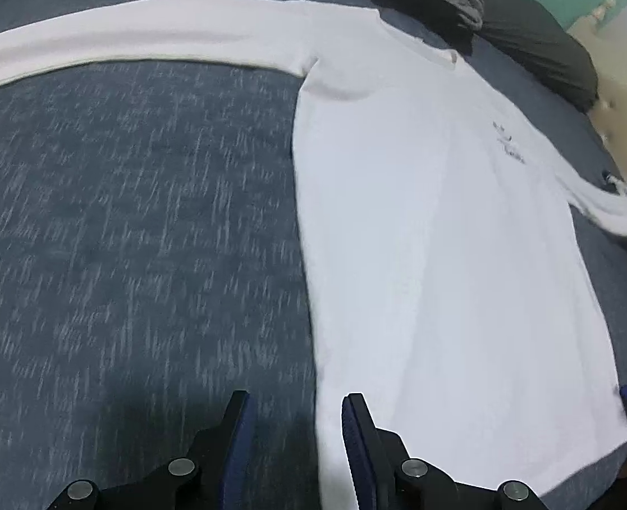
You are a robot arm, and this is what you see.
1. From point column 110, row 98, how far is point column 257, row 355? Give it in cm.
21.1cm
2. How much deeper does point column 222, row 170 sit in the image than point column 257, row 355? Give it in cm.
4.6cm
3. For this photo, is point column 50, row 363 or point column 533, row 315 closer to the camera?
Point column 50, row 363
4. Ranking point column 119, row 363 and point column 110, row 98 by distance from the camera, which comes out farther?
Point column 110, row 98
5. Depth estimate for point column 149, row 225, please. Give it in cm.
18.0cm
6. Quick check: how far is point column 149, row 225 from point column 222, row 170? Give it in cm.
6.2cm
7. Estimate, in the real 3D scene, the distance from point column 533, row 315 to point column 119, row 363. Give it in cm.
34.6cm
